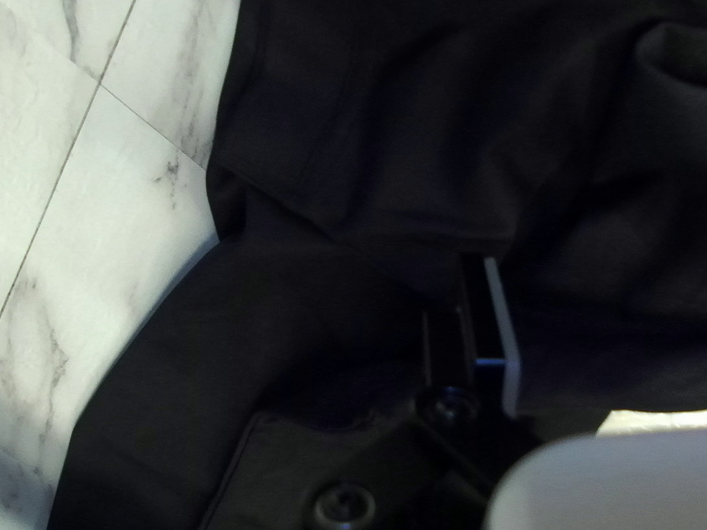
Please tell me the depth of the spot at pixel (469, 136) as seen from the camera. About 210 mm.
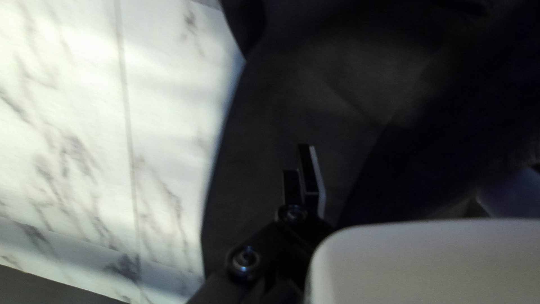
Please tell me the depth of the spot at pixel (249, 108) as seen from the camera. About 192 mm.
